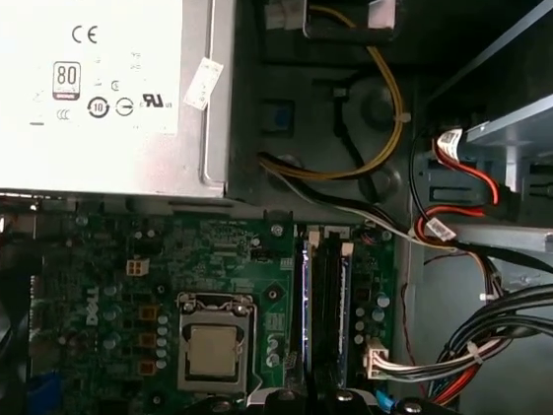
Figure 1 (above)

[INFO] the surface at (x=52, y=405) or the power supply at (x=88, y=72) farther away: surface at (x=52, y=405)
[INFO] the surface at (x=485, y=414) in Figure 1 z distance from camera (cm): 28
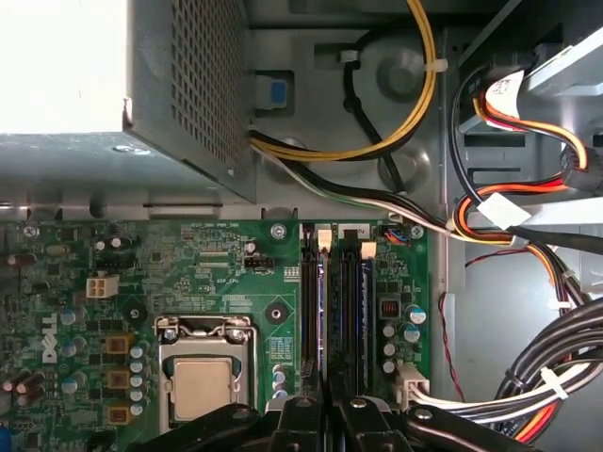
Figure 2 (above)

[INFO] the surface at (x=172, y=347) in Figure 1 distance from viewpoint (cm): 26
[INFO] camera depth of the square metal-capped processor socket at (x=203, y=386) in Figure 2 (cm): 19
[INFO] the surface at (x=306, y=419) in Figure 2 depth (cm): 9
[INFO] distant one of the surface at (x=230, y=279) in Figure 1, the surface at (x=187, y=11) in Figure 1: surface at (x=230, y=279) in Figure 1
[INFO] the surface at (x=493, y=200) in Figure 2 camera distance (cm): 13
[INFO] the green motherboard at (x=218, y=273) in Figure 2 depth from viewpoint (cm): 20
